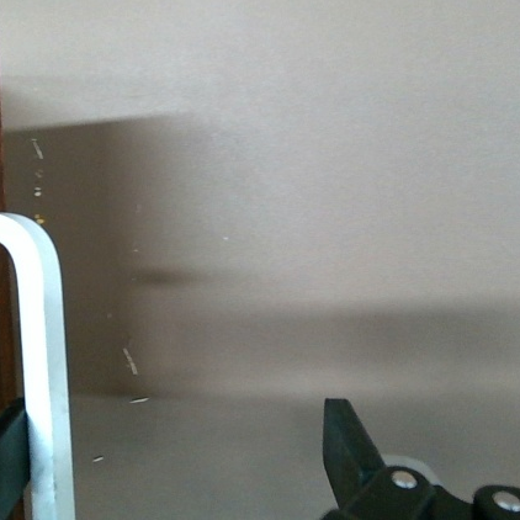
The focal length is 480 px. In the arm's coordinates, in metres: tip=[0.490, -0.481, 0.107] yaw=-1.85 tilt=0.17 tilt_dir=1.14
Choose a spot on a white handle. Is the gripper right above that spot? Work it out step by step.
White handle: pixel (28, 243)
Where the gripper would land: (231, 323)
Offset right in the image ≈ -0.038 m
Offset up in the image ≈ 0.061 m
Image right, in the arm's axes = (cos(yaw), sin(yaw)) = (cos(-1.85), sin(-1.85)) = (-0.276, -0.961)
Image up, in the arm's axes = (-sin(yaw), cos(yaw)) = (0.961, -0.276)
Move = offset right · image right + offset up · image up = -0.038 · (-0.276, -0.961) + 0.061 · (0.961, -0.276) = (0.069, 0.020) m
Target = tip + move = (0.490, -0.481) + (0.069, 0.020) = (0.559, -0.461) m
Distance to move = √(0.069² + 0.020²) = 0.072 m
Lined up (within 0.02 m)? 0.072 ≥ 0.02, so no
